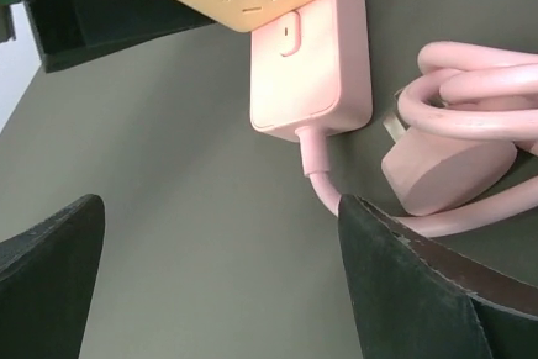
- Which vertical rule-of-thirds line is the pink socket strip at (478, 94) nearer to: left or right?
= right
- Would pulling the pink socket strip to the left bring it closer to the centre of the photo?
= yes
